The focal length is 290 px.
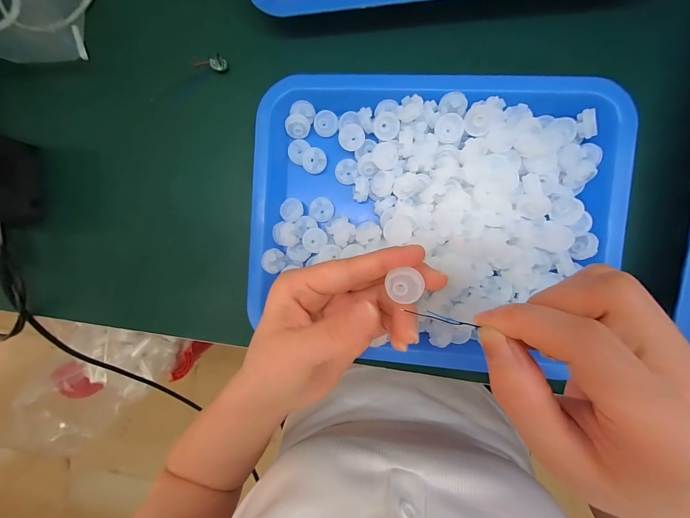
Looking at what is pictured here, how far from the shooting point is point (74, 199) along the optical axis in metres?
0.31

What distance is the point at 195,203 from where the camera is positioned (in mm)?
449

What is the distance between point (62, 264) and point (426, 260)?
36.9 centimetres

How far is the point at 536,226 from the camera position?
0.22m

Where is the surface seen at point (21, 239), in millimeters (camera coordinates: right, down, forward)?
(-313, -19, 281)

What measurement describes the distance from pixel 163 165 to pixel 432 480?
1.513 ft

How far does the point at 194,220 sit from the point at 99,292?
0.16 metres

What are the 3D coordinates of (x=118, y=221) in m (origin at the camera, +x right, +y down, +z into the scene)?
(-0.274, -0.046, 0.351)

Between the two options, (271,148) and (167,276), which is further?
(167,276)

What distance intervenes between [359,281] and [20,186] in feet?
1.10

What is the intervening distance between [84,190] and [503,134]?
41.6 cm

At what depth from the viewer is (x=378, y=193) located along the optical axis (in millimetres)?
241

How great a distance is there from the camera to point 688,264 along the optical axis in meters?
0.21

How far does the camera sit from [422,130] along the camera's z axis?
22.8 cm

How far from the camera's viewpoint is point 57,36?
26.4 cm

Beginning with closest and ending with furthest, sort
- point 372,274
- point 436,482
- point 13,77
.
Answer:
point 372,274 < point 436,482 < point 13,77

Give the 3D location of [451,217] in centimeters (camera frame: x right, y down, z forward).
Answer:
(7.7, -3.1, 21.1)

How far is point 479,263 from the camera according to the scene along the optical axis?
216mm

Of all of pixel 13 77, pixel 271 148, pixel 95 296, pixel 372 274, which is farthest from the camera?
pixel 95 296

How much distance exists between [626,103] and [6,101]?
0.52 m

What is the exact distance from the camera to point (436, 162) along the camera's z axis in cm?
22.3

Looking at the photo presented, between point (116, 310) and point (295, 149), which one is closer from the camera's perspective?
point (295, 149)

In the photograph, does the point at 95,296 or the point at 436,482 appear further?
the point at 95,296
